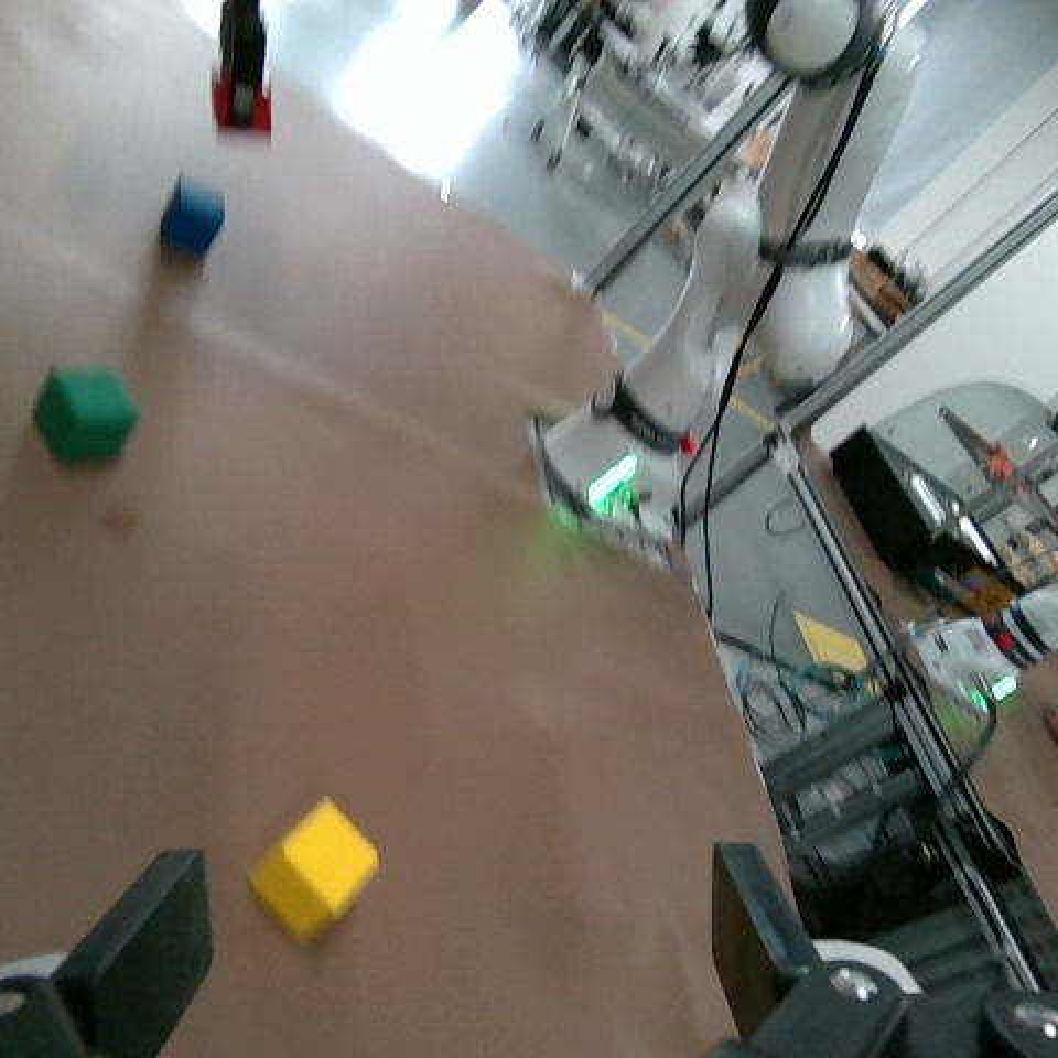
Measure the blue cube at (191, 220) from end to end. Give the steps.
True span ≈ 7.0 cm
Edges: (179, 248), (206, 188)
Span in pixels = sqrt((206 - 179)^2 + (248 - 188)^2) = 66 px
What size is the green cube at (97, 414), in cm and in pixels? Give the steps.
True span ≈ 7.7 cm
Edges: (34, 414), (137, 414)
Span in pixels = 137 - 34 = 103 px
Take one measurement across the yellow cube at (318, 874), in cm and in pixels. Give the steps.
True span ≈ 5.7 cm
Edges: (284, 840), (350, 905)
Span in pixels = sqrt((350 - 284)^2 + (905 - 840)^2) = 93 px
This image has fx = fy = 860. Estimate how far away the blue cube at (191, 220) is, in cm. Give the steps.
Distance from the camera = focal length * true span / span in pixels = 860 * 7.0 / 66 = 91.2 cm
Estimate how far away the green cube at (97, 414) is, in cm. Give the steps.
Distance from the camera = focal length * true span / span in pixels = 860 * 7.7 / 103 = 64.3 cm
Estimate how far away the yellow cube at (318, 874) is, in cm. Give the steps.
Distance from the camera = focal length * true span / span in pixels = 860 * 5.7 / 93 = 52.7 cm
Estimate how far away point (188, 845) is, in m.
0.526
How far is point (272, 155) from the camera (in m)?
1.208
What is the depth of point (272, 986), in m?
0.505
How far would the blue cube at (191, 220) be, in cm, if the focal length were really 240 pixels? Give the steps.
Distance from the camera = focal length * true span / span in pixels = 240 * 7.0 / 66 = 25.5 cm
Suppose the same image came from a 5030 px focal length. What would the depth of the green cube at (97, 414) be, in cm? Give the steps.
Distance from the camera = focal length * true span / span in pixels = 5030 * 7.7 / 103 = 376.0 cm
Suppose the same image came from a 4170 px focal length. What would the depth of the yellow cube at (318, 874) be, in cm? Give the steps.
Distance from the camera = focal length * true span / span in pixels = 4170 * 5.7 / 93 = 255.6 cm
